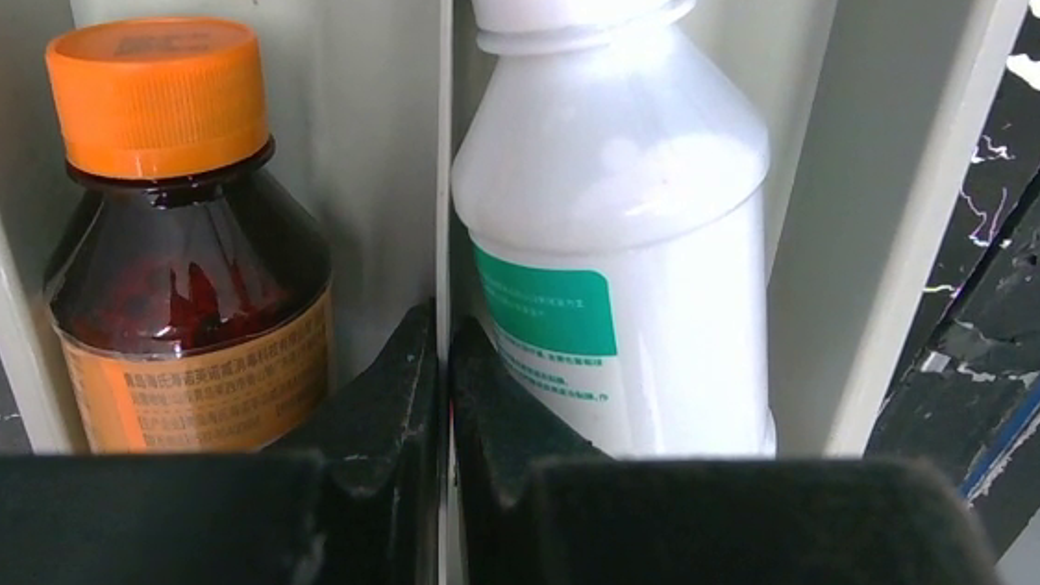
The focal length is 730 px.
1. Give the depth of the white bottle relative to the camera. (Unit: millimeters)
Approximately 110 mm.
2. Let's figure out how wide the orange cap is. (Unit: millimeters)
Approximately 28 mm.
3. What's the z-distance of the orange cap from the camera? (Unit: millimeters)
Approximately 98 mm.
